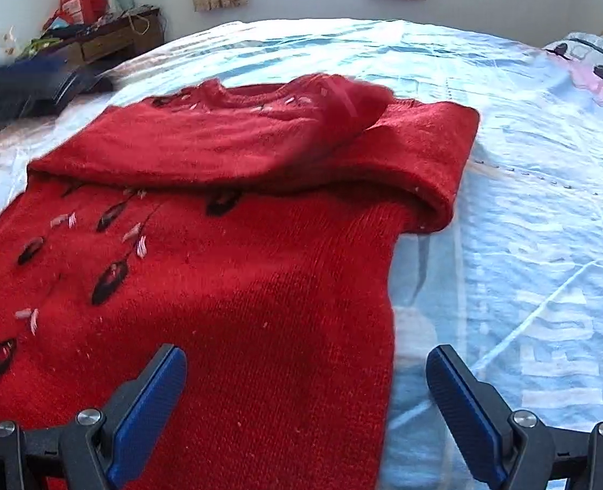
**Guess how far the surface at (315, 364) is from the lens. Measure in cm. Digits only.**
10.8

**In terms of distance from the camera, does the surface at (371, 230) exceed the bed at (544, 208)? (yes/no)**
no

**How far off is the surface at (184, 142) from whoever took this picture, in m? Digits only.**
0.236

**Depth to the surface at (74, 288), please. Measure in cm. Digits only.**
14.9

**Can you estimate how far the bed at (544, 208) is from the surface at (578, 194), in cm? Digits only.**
5.2

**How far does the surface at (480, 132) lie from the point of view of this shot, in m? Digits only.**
0.255

